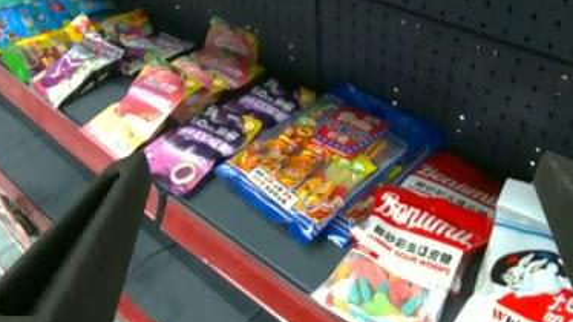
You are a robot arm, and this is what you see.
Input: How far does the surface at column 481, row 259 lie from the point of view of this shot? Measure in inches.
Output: ~19.4 inches.
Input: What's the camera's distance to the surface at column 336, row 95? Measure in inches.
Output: ~28.0 inches.
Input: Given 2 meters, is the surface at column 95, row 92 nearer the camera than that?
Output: Yes.
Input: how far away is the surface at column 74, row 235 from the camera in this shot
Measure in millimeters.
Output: ~98 millimeters.
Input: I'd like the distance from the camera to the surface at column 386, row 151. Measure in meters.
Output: ~0.614 meters.
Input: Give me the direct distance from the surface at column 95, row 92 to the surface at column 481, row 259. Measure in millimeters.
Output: ~626 millimeters.
